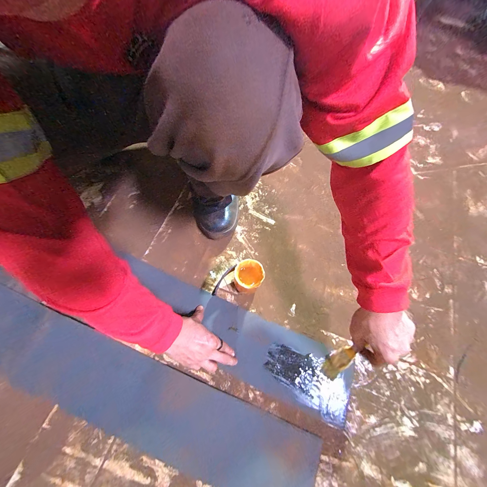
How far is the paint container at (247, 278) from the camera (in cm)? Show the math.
Opposite edges: (249, 258), (249, 293)
Physical span ≈ 7.6 cm
Span in the image = 293 - 258 = 35 px
Focal length ≈ 210 px
Distance from the camera = focal length × physical span / span in the image = 210 × 7.6 / 35 = 45.6 cm
